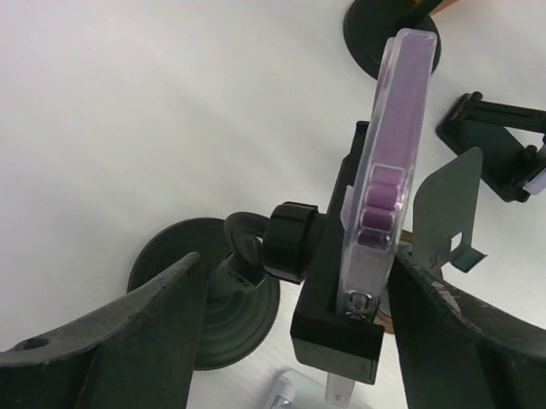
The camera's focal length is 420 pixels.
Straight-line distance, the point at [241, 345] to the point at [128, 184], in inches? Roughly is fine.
about 6 in
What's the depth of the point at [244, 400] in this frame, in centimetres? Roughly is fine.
about 31 cm
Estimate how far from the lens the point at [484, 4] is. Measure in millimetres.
about 509 mm
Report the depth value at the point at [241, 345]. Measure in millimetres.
about 310 mm
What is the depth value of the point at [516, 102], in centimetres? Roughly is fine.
about 48 cm
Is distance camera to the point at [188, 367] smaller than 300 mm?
yes
